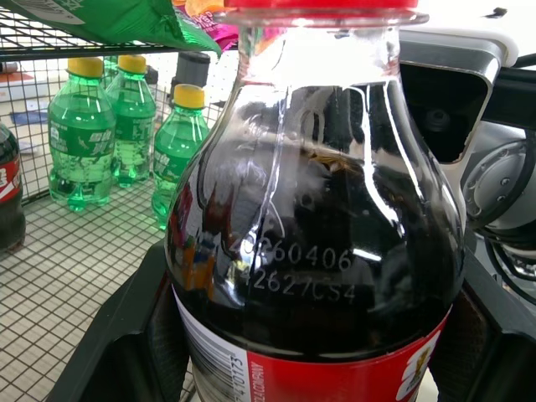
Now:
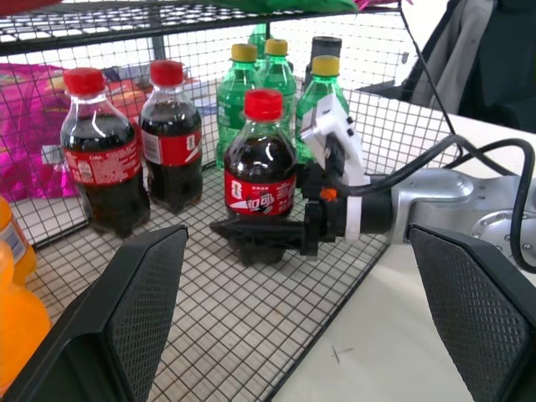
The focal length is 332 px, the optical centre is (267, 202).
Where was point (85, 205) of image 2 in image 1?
out of view
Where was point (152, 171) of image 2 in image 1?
out of view
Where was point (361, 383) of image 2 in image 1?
out of view
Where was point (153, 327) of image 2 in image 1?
on the gripper
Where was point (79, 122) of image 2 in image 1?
out of view
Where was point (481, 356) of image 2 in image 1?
on the gripper
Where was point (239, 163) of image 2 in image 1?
moved
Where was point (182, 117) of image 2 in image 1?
out of view
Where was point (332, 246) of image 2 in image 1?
hidden
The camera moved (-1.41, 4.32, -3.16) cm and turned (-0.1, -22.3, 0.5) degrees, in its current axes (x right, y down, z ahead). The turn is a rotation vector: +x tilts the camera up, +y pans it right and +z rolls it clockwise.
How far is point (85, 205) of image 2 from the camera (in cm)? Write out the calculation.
Same point in image 1: out of view, so can't triangulate
Depth: about 30.1 cm
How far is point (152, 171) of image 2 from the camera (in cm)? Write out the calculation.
Same point in image 1: out of view, so can't triangulate
Depth: about 33.2 cm
